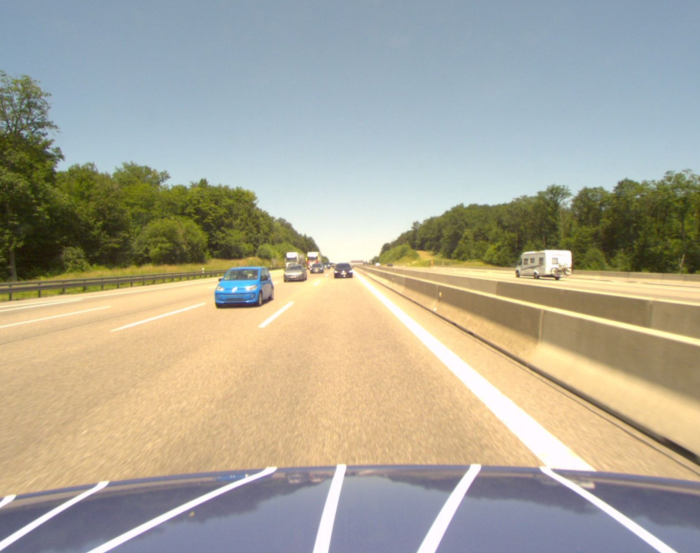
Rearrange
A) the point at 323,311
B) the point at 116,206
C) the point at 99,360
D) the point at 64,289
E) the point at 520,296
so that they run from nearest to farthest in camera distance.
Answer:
the point at 99,360, the point at 520,296, the point at 323,311, the point at 64,289, the point at 116,206

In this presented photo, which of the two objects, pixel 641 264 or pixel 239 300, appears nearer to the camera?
pixel 239 300

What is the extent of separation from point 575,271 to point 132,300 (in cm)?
3087

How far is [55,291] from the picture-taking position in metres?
27.9

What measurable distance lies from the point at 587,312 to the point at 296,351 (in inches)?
214

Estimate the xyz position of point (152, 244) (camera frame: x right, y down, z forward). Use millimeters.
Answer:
(-36560, -5829, 71931)

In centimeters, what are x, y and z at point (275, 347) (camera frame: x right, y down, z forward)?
(-150, 140, 781)

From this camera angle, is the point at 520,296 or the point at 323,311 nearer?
the point at 520,296

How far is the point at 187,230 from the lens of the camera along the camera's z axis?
78044 millimetres

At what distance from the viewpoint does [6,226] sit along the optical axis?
4292cm

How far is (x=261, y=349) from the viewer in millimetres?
7695

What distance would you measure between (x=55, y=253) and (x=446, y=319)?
58.0 meters

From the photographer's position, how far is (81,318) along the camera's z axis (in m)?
13.2

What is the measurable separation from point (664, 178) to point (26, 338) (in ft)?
281

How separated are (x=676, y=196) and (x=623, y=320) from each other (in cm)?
7731

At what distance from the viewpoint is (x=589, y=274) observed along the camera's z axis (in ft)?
105

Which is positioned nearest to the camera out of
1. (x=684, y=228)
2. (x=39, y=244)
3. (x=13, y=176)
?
(x=13, y=176)

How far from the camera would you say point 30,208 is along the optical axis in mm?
43646

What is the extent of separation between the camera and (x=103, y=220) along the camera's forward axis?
56.2m

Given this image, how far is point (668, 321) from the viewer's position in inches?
221

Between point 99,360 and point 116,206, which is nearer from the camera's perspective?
point 99,360

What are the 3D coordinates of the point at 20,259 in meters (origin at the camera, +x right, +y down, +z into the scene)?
(-38.12, -1.91, 44.80)

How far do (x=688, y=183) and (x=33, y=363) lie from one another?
85.0 metres
